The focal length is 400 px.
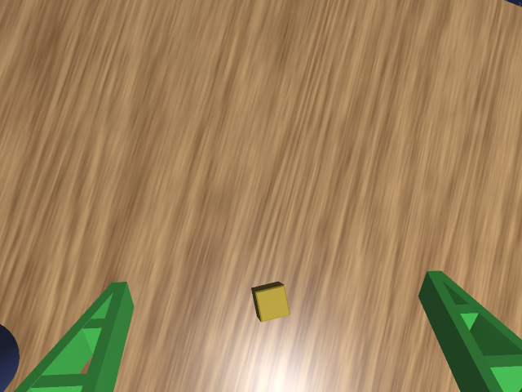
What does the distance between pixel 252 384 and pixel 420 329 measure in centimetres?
12.3

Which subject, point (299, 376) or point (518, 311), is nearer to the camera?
point (299, 376)

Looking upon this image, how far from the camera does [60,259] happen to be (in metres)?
0.25

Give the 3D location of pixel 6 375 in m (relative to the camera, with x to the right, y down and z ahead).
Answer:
(-0.138, 0.097, 0.219)

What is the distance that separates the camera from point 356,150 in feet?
0.95

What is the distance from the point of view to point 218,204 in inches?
10.58

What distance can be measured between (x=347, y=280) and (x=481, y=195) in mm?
123

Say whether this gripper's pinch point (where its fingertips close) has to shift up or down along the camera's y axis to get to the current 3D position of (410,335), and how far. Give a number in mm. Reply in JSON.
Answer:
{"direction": "down", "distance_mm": 67}

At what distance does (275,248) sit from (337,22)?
0.557 feet

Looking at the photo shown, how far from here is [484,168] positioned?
11.99 inches

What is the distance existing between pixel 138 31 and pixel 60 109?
0.238 feet

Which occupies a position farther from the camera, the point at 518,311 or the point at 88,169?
the point at 518,311

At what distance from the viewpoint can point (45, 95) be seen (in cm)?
25.6

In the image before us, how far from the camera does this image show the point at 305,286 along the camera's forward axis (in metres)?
0.27

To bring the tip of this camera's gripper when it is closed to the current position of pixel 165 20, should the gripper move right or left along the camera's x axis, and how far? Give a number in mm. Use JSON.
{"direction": "left", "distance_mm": 70}

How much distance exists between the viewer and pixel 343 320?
0.28 meters

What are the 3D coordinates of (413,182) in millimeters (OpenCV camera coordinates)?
(111, -10, 294)

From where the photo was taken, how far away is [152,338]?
10.04 inches

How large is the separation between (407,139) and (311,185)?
0.08 m

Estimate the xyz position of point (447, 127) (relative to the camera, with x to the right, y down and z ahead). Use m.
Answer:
(0.140, -0.051, 0.302)

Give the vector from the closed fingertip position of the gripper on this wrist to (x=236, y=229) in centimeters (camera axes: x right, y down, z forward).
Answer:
(-2.2, -0.9, 13.5)

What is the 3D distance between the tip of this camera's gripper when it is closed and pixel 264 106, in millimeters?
172

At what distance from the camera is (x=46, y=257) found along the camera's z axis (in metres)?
0.25

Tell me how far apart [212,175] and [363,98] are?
0.12 m
